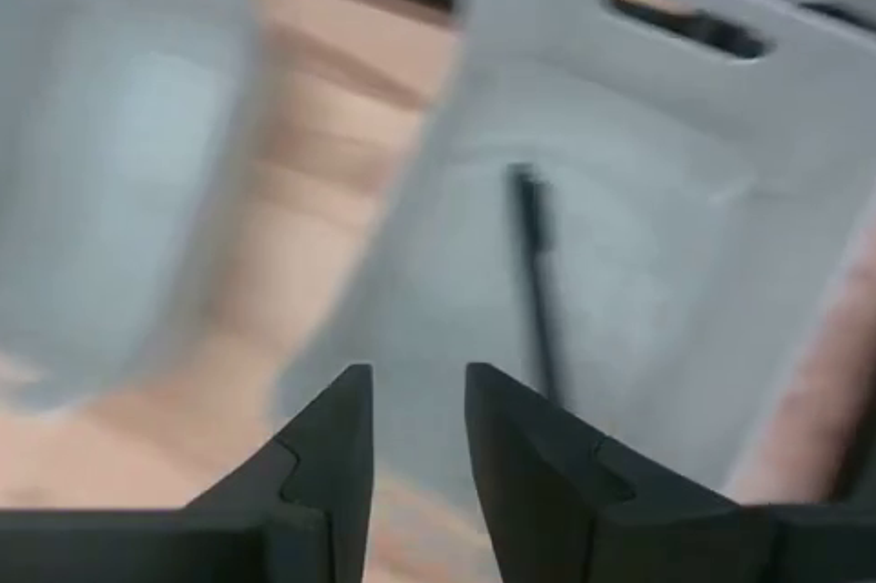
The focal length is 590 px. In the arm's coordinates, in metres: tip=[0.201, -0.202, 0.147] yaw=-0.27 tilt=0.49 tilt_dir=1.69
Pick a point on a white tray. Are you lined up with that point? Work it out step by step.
White tray: pixel (39, 223)
Where the gripper would land: (458, 357)
Offset right in the image ≈ -0.219 m
Offset up in the image ≈ 0.069 m
Image right, in the arm's axes = (cos(yaw), sin(yaw)) = (cos(-0.27), sin(-0.27)) = (0.964, -0.267)
Image up, in the arm's axes = (-sin(yaw), cos(yaw)) = (0.267, 0.964)
Move = offset right × image right + offset up × image up = -0.219 × (0.964, -0.267) + 0.069 × (0.267, 0.964) = (-0.193, 0.125) m
New position = tip + move = (0.201, -0.202) + (-0.193, 0.125) = (0.008, -0.077) m
Distance to move = √((-0.193)² + 0.125²) = 0.230 m
Lined up (within 0.02 m)? 0.230 ≥ 0.02, so no
